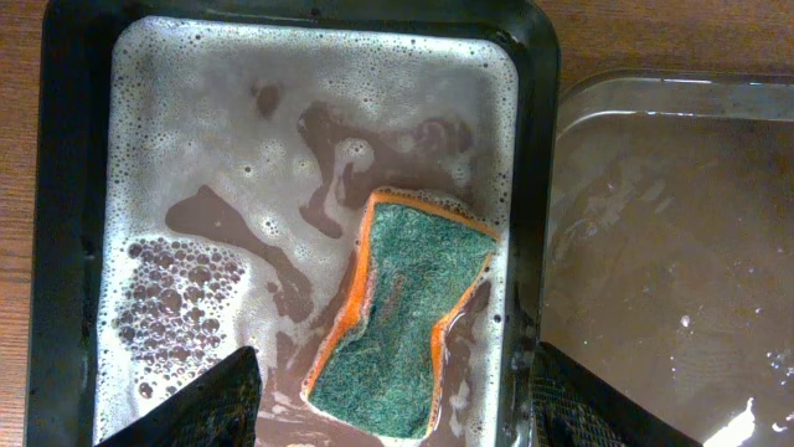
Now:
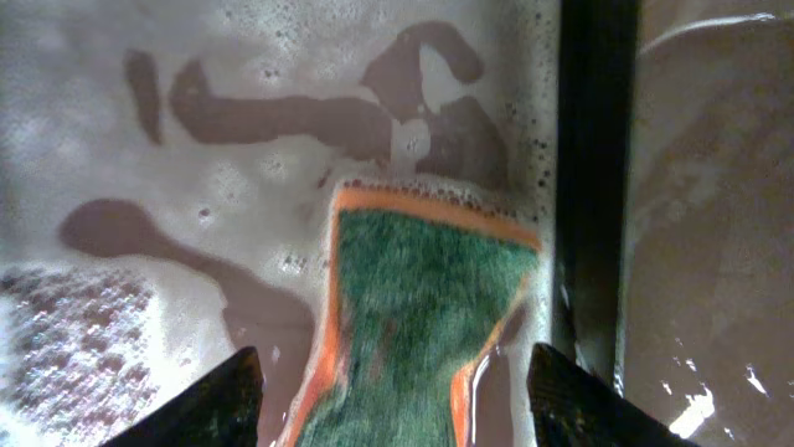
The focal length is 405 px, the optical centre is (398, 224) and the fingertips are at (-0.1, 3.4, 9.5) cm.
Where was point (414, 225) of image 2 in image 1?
[422, 215]
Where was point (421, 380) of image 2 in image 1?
[417, 316]
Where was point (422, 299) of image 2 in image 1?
[422, 263]
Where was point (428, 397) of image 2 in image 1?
[421, 329]
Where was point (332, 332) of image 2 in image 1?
[360, 286]
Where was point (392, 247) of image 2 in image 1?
[406, 228]
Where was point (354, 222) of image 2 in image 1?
[384, 210]
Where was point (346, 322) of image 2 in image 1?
[372, 276]
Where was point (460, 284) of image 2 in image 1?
[447, 255]
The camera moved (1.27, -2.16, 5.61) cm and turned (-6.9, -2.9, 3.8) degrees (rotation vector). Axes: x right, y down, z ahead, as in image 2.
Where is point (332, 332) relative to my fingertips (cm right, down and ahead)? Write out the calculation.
Match in image 1: (360, 286)
Lens distortion: small
Without the rotation = (360, 286) rotated by (6.9, 2.9, -3.8) degrees = (383, 238)
Disparity in y = 238 - 332 = -94 px
Pixels from centre = 238 - 224 = 14 px
Depth = (focal length * move down - pixels from centre * move ahead) / disparity = (405 * (-2.16) - 14 * 5.61) / (-94) = (-874.8 - 78.54) / (-94) = -953.34 / (-94) = 10.1 cm
Right of the camera = (x - centre x) * depth / focal length = (332 - 398) * 10.1 / 405 = -1.6 cm
Down from the camera = (y - centre y) * depth / focal length = (332 - 224) * 10.1 / 405 = 2.7 cm
From the fingertips = (right, down, depth) - fingertips = (-1.6, 2.7, 10.1) - (-0.1, 3.4, 9.5) = (-1.5, -0.7, 0.6) cm
Between the fingers? maybe
